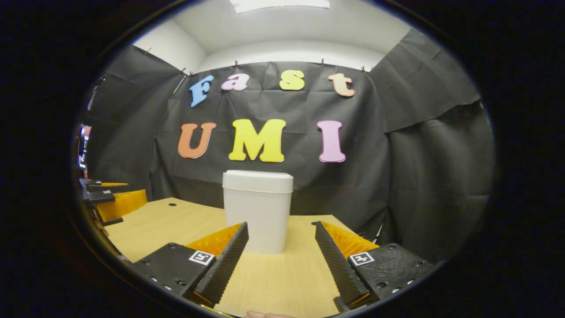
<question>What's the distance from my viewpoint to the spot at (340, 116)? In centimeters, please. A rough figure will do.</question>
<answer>About 83 centimeters.</answer>
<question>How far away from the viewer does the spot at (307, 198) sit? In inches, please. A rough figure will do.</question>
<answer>About 33 inches.</answer>
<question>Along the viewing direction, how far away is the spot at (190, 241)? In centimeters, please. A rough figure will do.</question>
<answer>About 35 centimeters.</answer>
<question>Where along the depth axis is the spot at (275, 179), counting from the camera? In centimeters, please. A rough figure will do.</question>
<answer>About 36 centimeters.</answer>
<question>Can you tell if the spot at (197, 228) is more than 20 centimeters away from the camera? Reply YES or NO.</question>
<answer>YES.</answer>
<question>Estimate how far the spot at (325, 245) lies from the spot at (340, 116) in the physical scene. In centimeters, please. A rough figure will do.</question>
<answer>About 91 centimeters.</answer>
